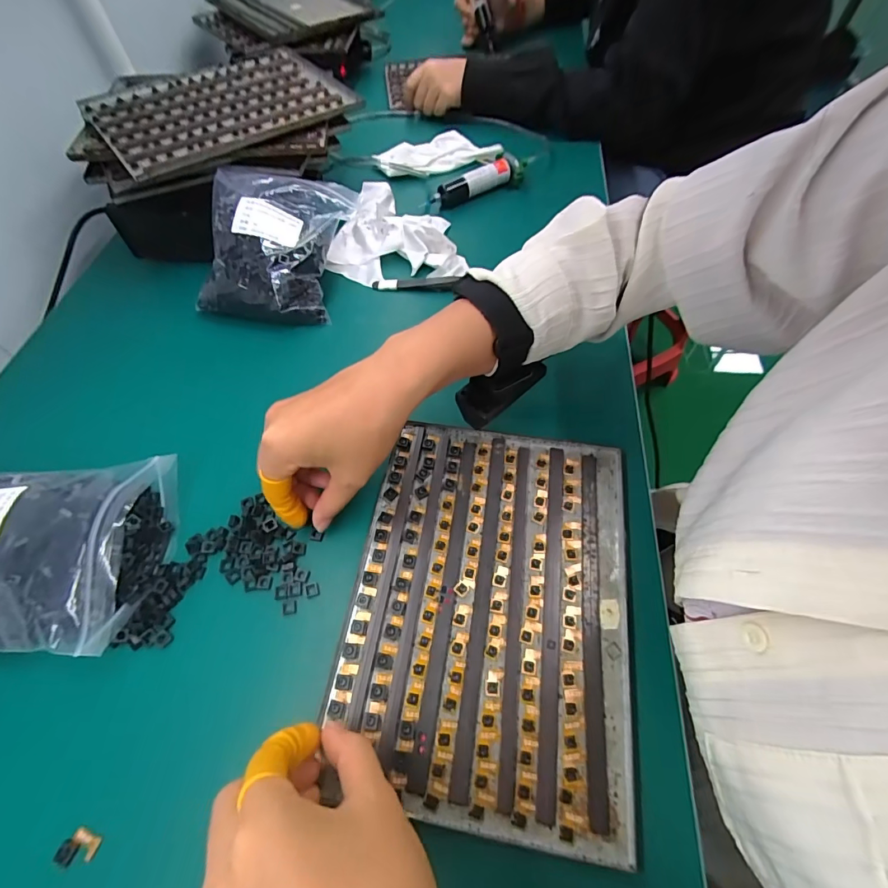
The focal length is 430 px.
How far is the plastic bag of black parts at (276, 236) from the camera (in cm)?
43.8
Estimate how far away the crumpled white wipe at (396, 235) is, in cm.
49.2
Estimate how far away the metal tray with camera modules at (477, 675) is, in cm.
29.4
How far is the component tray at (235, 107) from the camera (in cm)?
47.0
